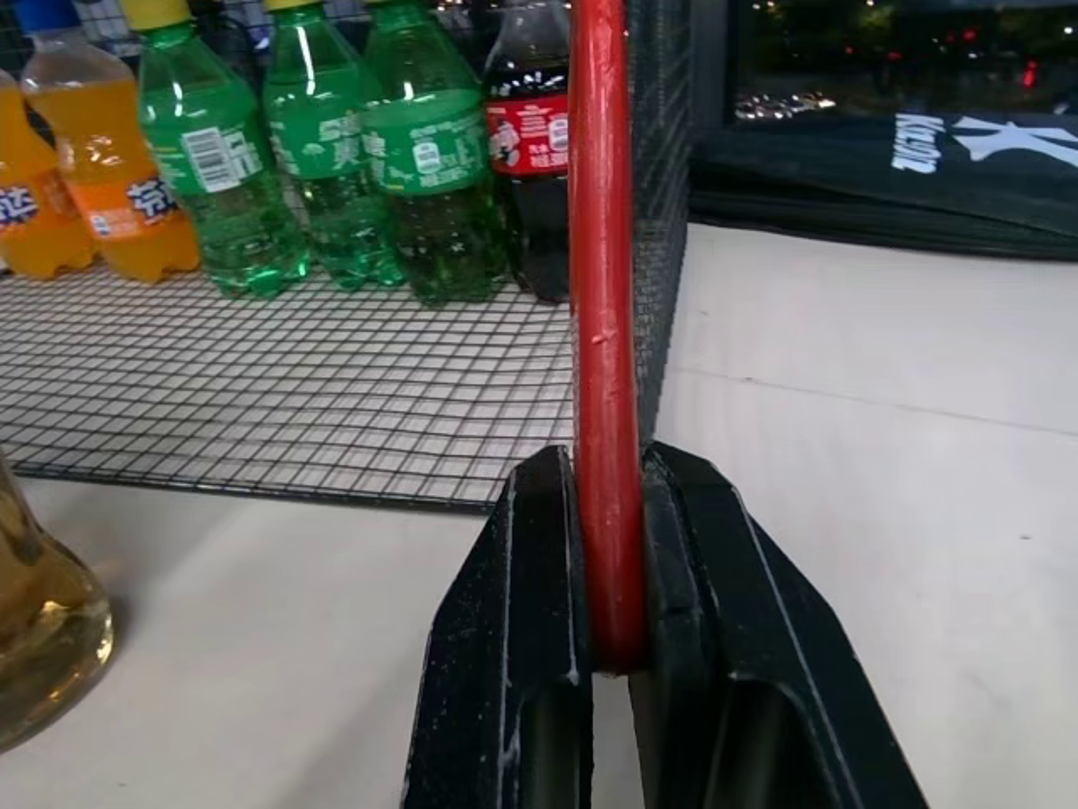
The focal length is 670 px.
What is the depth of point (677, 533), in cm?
7.1
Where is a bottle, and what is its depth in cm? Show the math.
Position in the image: (199, 117)
Endpoints: (159, 165), (260, 121)
Apparent size = √((260 - 159)² + (165 - 121)²) = 110 px
Actual size ≈ 5.8 cm
Distance from the camera = focal length × actual size / apparent size = 670 × 5.8 / 110 = 35.3 cm
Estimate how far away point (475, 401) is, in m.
0.282
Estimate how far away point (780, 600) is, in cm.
6.4
